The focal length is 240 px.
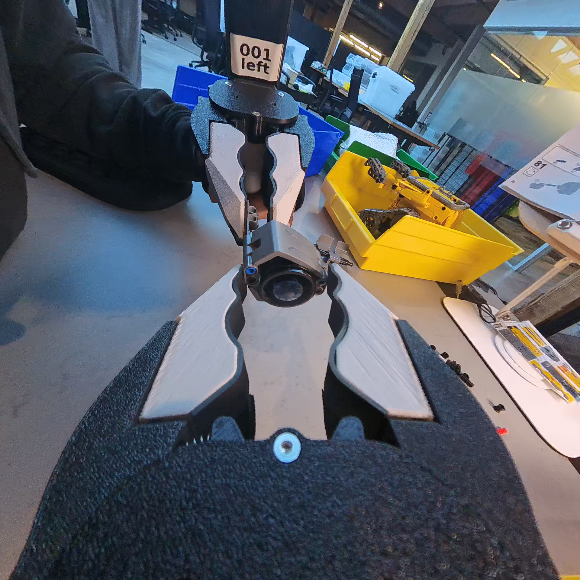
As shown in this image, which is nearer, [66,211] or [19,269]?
[19,269]

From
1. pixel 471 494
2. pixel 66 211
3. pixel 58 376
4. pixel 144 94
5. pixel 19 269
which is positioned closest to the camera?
pixel 471 494

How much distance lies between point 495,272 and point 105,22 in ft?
14.415

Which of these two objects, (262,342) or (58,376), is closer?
(58,376)

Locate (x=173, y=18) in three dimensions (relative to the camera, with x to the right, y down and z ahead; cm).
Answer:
(-220.7, -513.7, 460.0)

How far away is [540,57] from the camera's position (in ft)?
11.945

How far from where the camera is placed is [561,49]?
3430 millimetres

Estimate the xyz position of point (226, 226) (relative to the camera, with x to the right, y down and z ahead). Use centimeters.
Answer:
(-8.4, -8.4, 32.0)

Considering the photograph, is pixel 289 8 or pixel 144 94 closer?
pixel 289 8

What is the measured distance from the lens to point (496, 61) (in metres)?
4.163

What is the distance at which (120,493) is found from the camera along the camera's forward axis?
1.77 inches

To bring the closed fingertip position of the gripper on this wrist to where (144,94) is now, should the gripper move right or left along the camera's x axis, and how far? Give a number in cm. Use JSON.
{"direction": "left", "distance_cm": 15.6}

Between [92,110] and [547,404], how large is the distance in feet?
2.076

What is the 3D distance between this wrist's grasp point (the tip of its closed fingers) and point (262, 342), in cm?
9.4

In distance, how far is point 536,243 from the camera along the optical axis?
12.924 ft

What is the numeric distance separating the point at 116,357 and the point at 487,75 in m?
6.571

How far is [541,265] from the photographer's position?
364.3 centimetres

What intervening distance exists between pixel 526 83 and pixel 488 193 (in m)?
1.575

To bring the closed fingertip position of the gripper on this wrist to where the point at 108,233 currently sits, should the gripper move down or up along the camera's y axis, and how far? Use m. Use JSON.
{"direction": "up", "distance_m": 0.041}

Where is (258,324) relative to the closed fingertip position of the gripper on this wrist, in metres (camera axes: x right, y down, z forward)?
(-0.030, 0.047, 0.078)

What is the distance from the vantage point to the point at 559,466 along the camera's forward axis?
9.84 inches

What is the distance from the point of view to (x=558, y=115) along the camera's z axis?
3269 millimetres

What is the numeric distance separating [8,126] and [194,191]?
0.186 m

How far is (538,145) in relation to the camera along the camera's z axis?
3.407m

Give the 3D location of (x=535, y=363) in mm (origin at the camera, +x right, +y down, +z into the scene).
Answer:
(352, 106, 349)

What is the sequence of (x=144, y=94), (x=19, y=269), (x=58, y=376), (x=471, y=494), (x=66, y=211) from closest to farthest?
(x=471, y=494)
(x=58, y=376)
(x=19, y=269)
(x=66, y=211)
(x=144, y=94)
